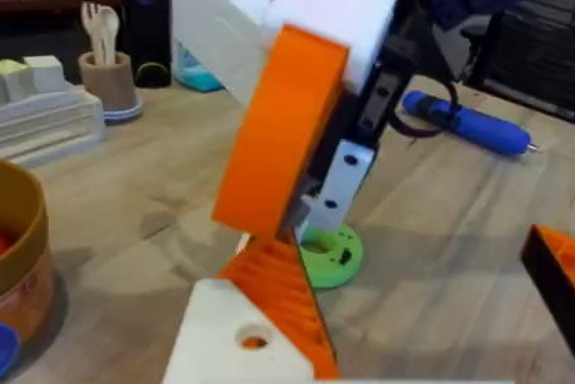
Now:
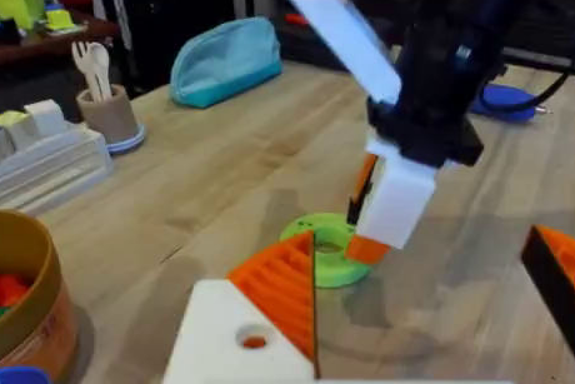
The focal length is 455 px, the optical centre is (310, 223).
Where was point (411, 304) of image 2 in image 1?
[392, 315]
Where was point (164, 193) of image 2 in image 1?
[155, 169]
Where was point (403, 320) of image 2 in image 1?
[382, 330]
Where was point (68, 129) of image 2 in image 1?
[66, 89]
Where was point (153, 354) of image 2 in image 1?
[128, 329]
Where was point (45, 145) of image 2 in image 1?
[40, 101]
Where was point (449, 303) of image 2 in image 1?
[428, 319]
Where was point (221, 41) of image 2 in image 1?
hidden
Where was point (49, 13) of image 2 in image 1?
out of view
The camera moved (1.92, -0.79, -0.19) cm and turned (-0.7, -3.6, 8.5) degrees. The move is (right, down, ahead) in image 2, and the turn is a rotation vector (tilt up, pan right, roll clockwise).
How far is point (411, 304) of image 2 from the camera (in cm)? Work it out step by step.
In image 1: (392, 315)
Lens distortion: small
Corrected for the turn = (392, 315) rotated by (0.7, 3.6, -8.5) degrees = (434, 295)
Parallax in x = 434 - 411 = 23 px
Pixels from centre = 434 - 310 = 124 px
Depth = (focal length × move right - pixels from centre × move ahead) / parallax = (455 × 1.92 - 124 × (-0.19)) / 23 = (873.6 - (-23.56)) / 23 = 897.16 / 23 = 39.0 cm
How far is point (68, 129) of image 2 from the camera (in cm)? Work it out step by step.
In image 1: (66, 89)
Lens distortion: small
Corrected for the turn = (66, 89) rotated by (0.7, 3.6, -8.5) degrees = (84, 122)
Parallax in x = 84 - 68 = 16 px
Pixels from centre = 84 - 310 = -226 px
Depth = (focal length × move right - pixels from centre × move ahead) / parallax = (455 × 1.92 - (-226) × (-0.19)) / 16 = (873.6 - 42.94) / 16 = 830.66 / 16 = 51.9 cm
